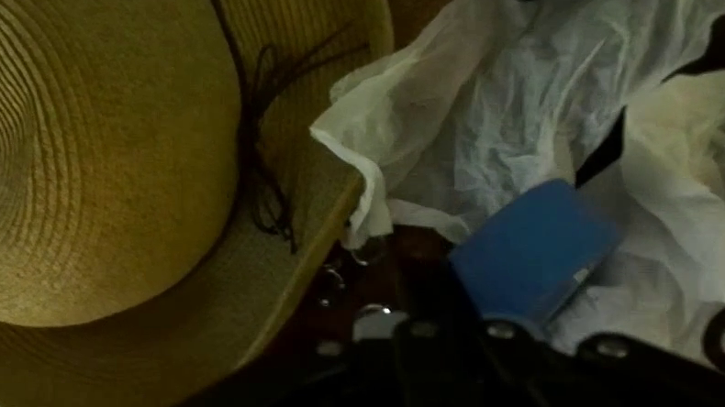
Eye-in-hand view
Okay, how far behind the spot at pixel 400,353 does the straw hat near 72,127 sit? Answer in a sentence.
With the spot at pixel 400,353 set to zero depth, the straw hat near 72,127 sits at 12.2cm.

